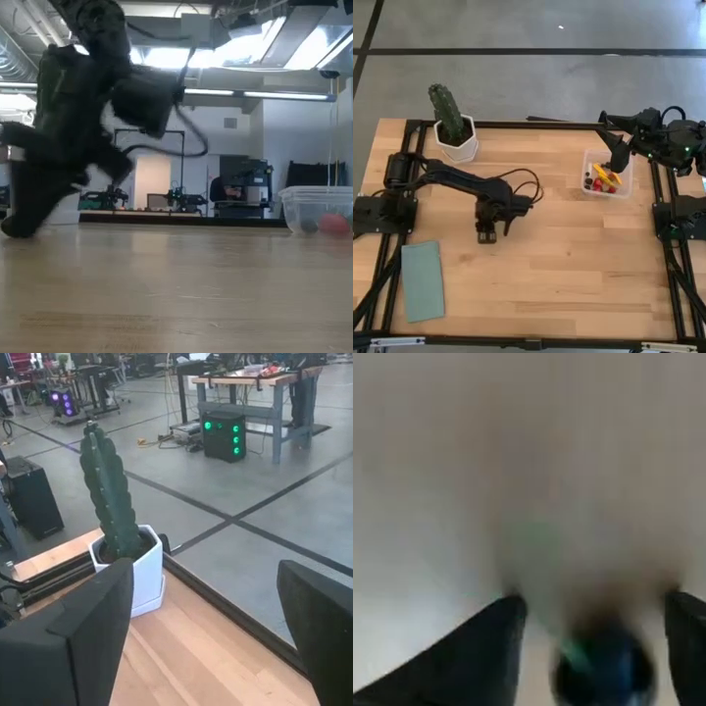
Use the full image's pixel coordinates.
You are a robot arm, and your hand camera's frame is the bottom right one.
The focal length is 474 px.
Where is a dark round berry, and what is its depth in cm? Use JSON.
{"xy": [603, 674], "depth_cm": 11.9}
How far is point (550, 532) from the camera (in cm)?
10.0
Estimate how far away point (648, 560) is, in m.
0.107
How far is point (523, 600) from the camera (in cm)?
10.4
